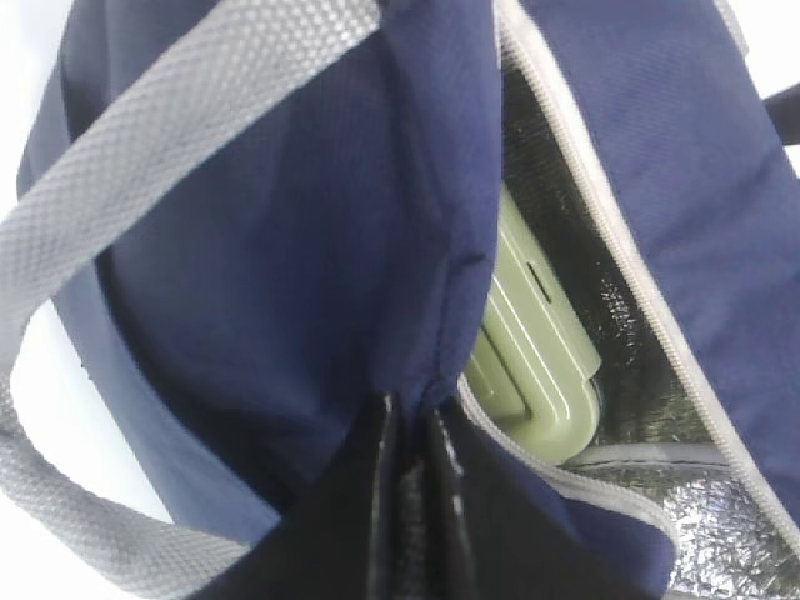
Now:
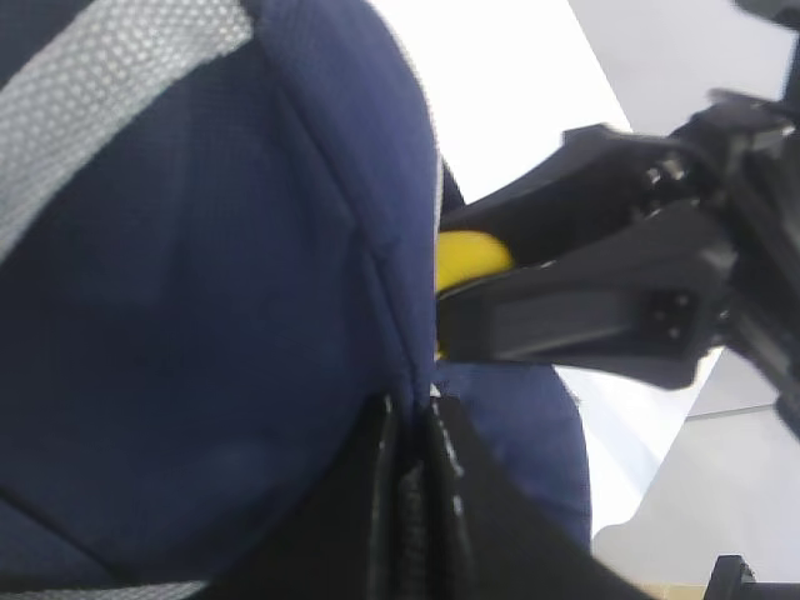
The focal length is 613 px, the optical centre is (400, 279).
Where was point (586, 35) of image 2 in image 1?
out of view
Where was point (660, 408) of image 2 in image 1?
out of view
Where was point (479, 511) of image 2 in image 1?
on the gripper
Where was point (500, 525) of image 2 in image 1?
on the gripper
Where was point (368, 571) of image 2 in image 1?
on the gripper
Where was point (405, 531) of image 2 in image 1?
on the gripper
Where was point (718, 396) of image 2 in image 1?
out of view
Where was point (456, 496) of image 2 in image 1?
on the gripper
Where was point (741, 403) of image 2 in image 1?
out of view
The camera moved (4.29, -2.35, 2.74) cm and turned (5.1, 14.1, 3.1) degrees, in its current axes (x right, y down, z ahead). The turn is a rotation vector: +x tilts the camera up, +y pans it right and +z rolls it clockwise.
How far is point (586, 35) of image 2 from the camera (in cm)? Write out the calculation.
Same point in image 1: out of view, so can't triangulate
Depth ≈ 86.8 cm
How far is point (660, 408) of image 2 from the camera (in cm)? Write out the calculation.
Same point in image 1: out of view, so can't triangulate
Depth ≈ 68.7 cm
